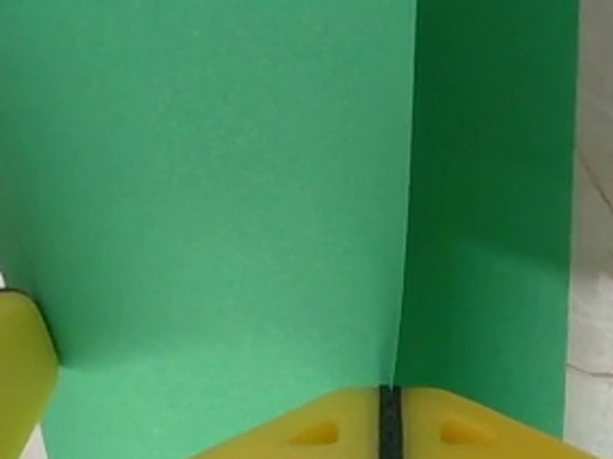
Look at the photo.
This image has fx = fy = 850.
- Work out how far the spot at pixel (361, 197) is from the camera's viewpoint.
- 10.5 cm
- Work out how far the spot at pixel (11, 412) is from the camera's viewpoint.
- 12.1 cm
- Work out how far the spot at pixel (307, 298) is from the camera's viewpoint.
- 11.3 cm
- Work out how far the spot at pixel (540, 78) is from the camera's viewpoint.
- 9.5 cm
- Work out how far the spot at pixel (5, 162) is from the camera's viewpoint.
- 12.3 cm
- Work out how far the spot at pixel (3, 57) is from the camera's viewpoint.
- 11.5 cm
